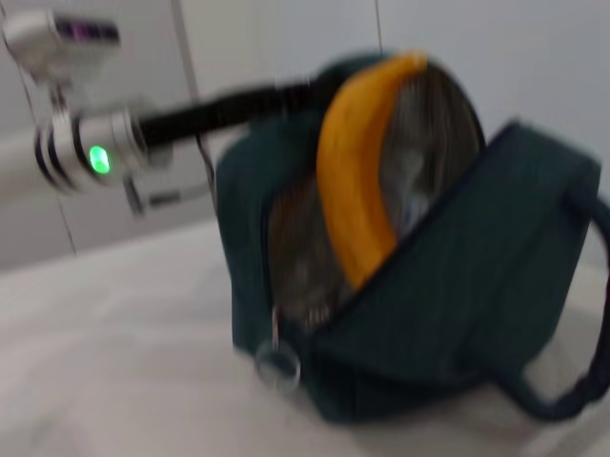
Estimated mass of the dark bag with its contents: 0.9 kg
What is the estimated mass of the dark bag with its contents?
0.9 kg
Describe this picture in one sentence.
A blurry view shows a white and black robot arm reaching to a dark teal bag on a white surface, with a yellow-orange banana sticking out of the bag's opening.
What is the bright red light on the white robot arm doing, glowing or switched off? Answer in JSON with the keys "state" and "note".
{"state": "glowing", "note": "the light on the arm is green, not red"}
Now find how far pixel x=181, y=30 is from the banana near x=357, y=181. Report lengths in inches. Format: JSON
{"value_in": 41}
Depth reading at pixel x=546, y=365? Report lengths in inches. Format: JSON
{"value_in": 16}
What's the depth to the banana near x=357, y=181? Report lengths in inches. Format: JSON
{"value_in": 13}
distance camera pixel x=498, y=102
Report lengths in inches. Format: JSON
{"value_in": 21}
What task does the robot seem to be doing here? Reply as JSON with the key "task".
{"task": "moving a piece of fruit into or out of an open bag"}
